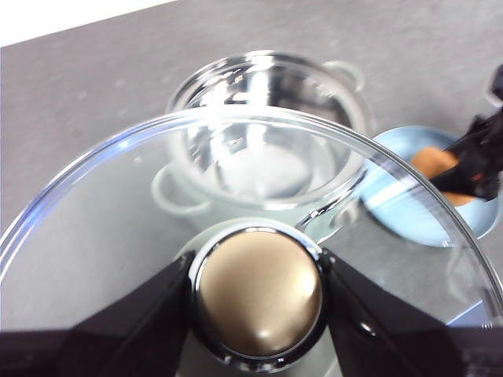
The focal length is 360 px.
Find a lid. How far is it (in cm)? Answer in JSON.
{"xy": [114, 217], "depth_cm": 49.3}
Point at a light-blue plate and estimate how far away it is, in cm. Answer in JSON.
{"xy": [401, 211], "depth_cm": 50.3}
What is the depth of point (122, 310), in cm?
8.8
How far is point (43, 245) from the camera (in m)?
0.470
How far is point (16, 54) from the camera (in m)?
0.680
